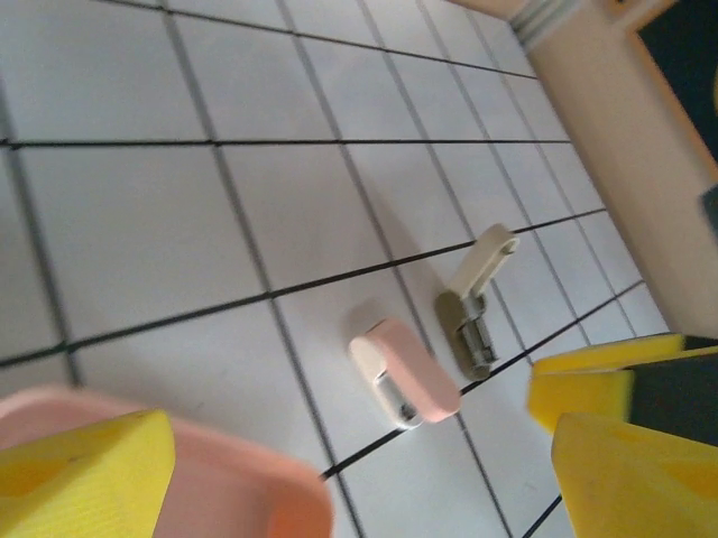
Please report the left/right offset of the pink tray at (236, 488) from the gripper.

From here, 5.7 centimeters left.

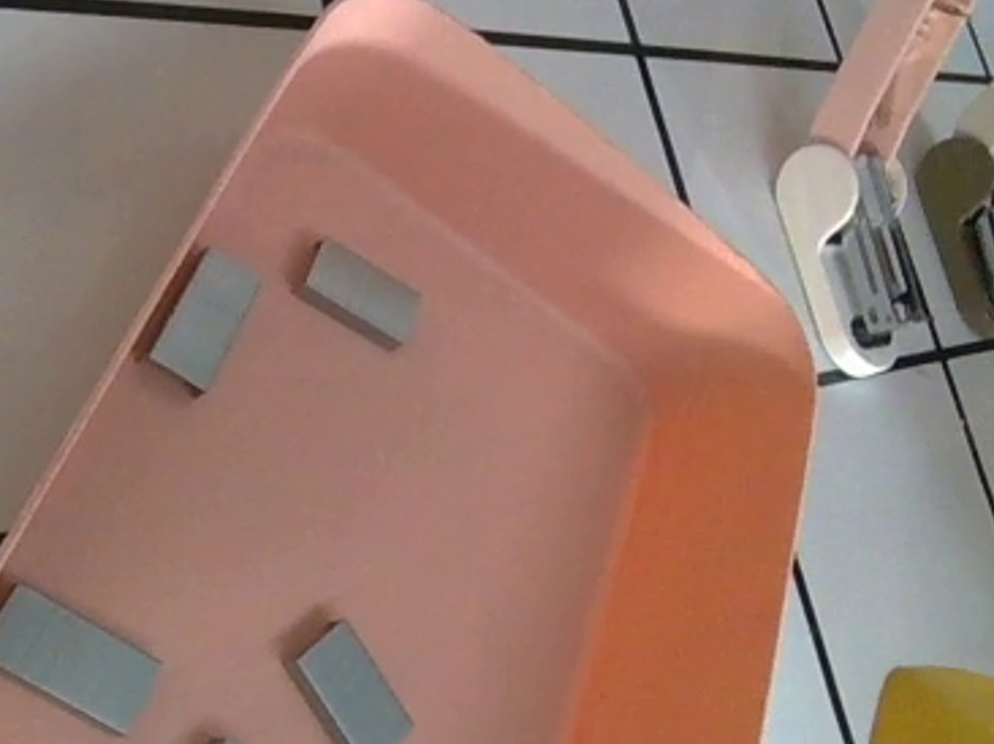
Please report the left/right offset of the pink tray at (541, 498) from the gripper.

From here, 2.7 centimeters right.

